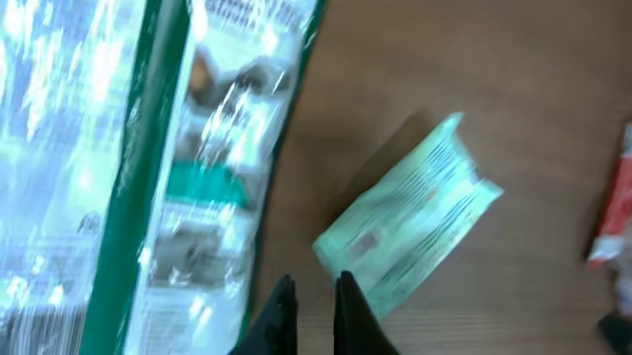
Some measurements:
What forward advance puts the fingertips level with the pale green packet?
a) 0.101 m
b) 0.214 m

a

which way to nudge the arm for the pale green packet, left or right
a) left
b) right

b

